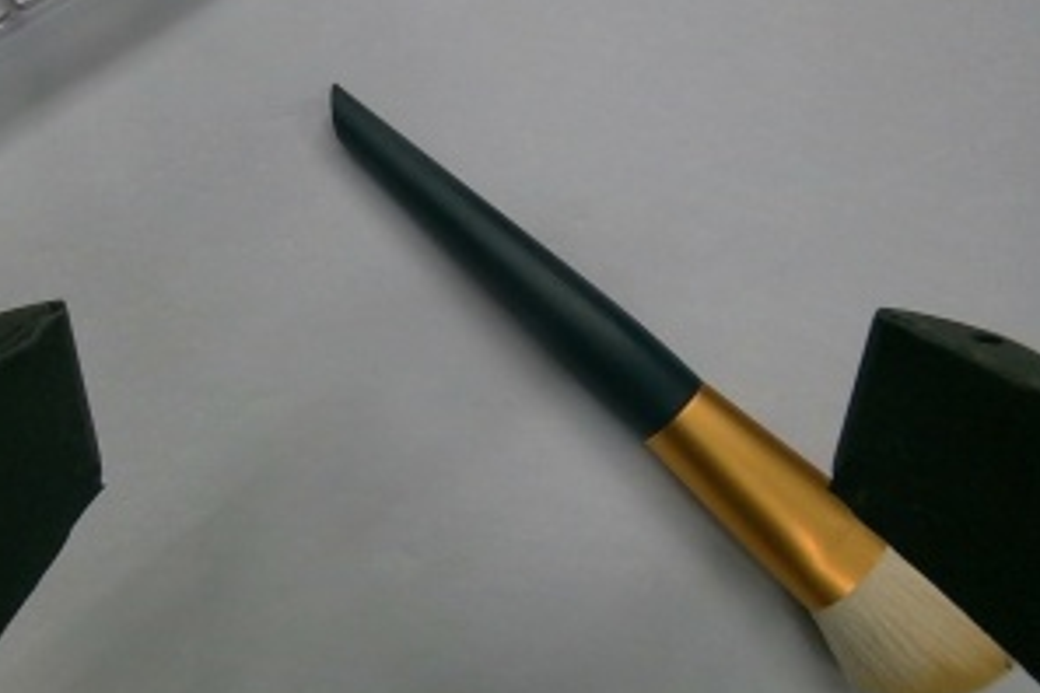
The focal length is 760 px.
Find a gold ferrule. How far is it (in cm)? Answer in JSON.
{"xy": [740, 470], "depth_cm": 14.8}
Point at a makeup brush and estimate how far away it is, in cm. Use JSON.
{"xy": [915, 656], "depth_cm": 14.4}
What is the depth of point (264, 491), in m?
0.152
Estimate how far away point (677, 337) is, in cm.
16.8
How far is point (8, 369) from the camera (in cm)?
7.2
